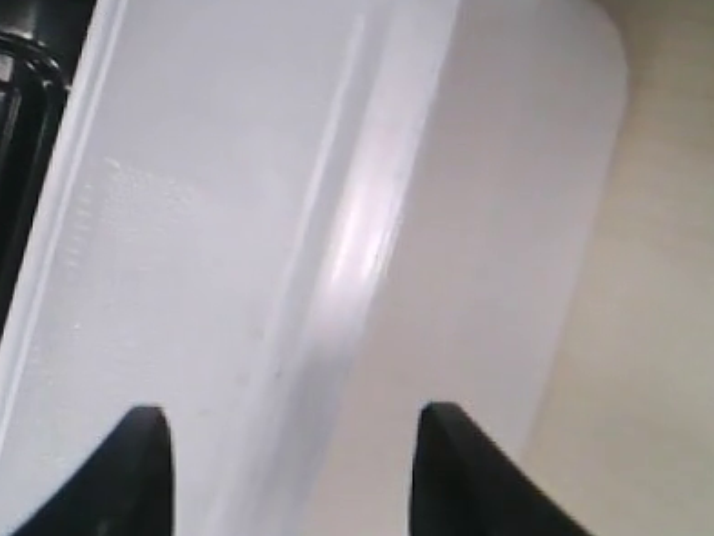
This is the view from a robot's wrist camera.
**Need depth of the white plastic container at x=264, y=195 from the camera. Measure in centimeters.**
16.4

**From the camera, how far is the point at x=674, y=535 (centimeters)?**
16.3

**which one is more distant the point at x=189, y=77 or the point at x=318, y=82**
point at x=189, y=77

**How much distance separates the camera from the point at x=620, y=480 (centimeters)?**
17.2

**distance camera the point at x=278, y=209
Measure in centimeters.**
16.0

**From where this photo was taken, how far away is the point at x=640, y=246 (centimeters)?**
17.6

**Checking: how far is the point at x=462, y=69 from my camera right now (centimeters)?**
15.5

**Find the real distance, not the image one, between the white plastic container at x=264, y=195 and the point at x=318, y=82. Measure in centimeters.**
2.3

